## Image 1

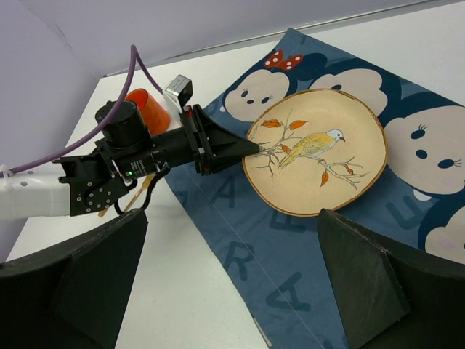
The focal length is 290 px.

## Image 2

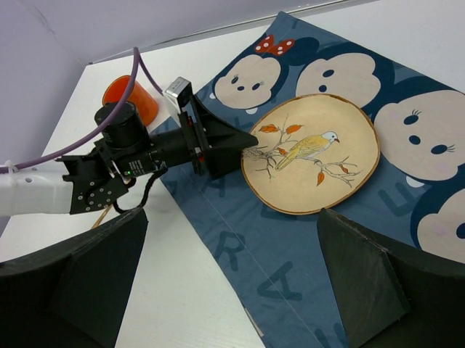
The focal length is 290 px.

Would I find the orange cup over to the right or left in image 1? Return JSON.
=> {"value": "left"}
